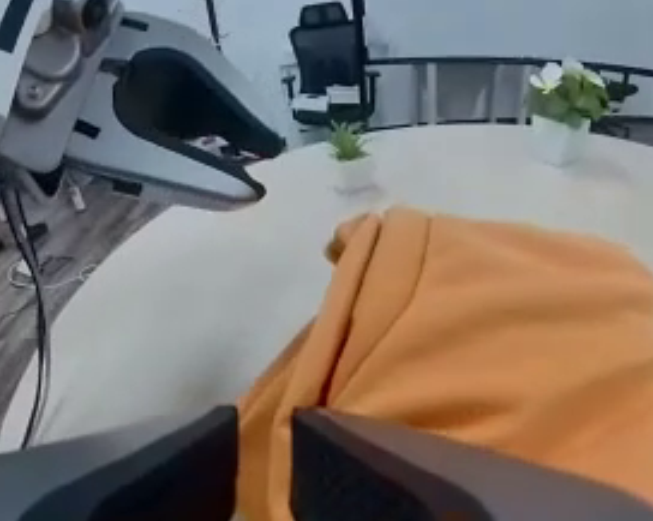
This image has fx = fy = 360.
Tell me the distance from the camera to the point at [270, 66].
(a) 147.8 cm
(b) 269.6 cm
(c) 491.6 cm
b
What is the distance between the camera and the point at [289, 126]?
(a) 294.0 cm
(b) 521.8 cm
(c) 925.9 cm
a
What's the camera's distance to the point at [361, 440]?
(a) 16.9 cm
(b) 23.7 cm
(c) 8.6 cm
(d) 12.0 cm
c
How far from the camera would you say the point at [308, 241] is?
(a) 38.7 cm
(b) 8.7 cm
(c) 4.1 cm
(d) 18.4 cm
a
